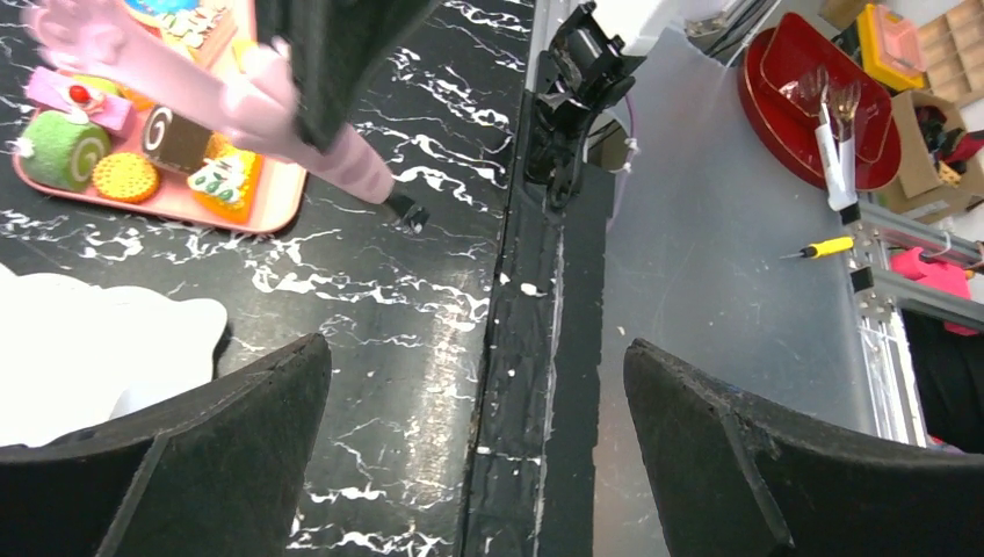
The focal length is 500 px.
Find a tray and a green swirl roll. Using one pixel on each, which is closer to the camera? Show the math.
Tray: pixel (172, 203), depth ≈ 43.5 cm
Green swirl roll: pixel (63, 147), depth ≈ 38.3 cm
Depths: 38.3 < 43.5
Closer: green swirl roll
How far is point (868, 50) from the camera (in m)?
2.040
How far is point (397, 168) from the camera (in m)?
0.522
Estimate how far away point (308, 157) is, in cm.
14.4
